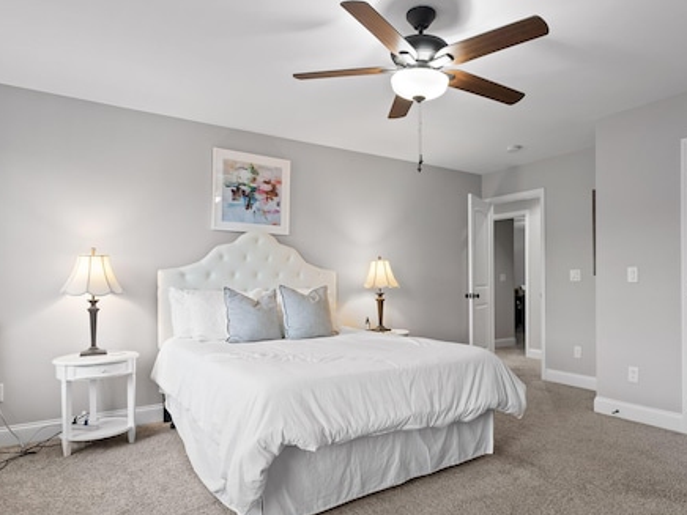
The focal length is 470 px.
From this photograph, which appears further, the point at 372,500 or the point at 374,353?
the point at 374,353

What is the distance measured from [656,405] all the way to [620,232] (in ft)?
4.56

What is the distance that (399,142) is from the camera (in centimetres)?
463

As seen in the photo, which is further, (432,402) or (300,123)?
(300,123)

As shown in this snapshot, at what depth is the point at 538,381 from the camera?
5.04 meters

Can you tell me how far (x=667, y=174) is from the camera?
3425mm

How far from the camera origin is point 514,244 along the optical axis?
27.4 ft

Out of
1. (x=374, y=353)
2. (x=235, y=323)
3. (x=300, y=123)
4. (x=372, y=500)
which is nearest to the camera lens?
(x=372, y=500)

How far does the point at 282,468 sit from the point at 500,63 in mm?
2614

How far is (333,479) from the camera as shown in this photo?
2.23 metres

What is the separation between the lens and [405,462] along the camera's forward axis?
8.06ft

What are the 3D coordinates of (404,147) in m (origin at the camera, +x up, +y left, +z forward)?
(1.10, -0.62, 4.79)

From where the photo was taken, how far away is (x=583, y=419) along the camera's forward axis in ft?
11.8

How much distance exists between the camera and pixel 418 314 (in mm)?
5340

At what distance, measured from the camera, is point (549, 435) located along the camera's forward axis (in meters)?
3.21

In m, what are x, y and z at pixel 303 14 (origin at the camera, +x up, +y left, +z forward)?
(1.23, 0.20, 2.52)

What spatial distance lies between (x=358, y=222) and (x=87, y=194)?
7.90ft

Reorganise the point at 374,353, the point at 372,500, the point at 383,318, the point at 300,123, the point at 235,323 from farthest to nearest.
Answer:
1. the point at 383,318
2. the point at 300,123
3. the point at 235,323
4. the point at 374,353
5. the point at 372,500

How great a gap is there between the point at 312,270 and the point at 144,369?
1.63 m

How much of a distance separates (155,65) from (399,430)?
265 centimetres

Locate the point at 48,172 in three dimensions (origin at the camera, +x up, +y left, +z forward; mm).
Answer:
(593, 2081, 3589)

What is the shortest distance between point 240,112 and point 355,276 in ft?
6.28
